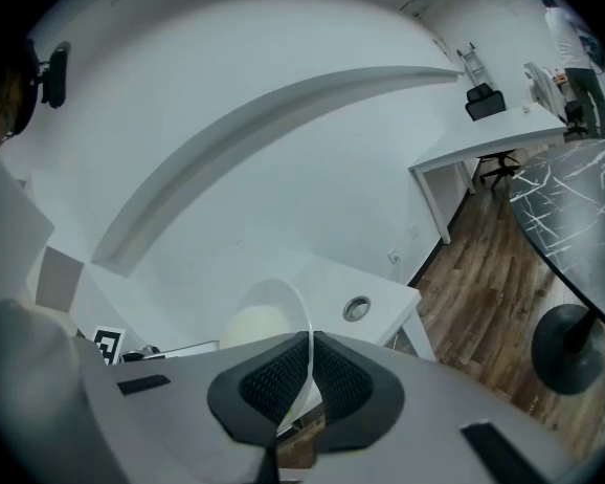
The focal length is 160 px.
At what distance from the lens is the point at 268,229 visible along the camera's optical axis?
745 millimetres

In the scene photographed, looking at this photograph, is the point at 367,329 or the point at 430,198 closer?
the point at 367,329

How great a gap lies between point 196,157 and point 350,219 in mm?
836

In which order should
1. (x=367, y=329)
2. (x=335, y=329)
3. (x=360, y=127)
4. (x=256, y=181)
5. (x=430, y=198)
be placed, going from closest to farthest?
(x=367, y=329) < (x=335, y=329) < (x=256, y=181) < (x=360, y=127) < (x=430, y=198)

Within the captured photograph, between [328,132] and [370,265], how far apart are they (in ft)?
2.679

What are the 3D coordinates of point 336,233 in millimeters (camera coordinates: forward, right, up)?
(835, 182, 49)

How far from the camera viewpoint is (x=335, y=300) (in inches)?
15.52

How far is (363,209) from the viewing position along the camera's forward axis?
87.1 centimetres

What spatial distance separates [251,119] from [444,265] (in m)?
1.549

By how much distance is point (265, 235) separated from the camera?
2.435 ft

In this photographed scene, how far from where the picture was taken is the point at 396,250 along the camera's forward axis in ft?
3.129

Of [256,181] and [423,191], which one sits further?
[423,191]

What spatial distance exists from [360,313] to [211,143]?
2.852 ft

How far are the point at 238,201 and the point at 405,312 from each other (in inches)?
29.18

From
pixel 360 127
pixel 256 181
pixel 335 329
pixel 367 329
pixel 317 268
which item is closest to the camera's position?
pixel 367 329

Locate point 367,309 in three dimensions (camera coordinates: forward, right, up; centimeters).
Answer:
(29.2, 13.4, -13.9)

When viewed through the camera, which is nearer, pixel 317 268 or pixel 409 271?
pixel 317 268

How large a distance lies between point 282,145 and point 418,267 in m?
1.236

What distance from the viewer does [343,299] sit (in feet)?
1.225

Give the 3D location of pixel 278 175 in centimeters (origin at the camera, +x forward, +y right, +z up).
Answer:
(74.0, -11.6, 32.4)

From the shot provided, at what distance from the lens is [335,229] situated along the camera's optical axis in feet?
2.728

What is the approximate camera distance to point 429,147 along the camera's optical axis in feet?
3.347

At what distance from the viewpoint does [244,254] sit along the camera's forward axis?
2.365 feet
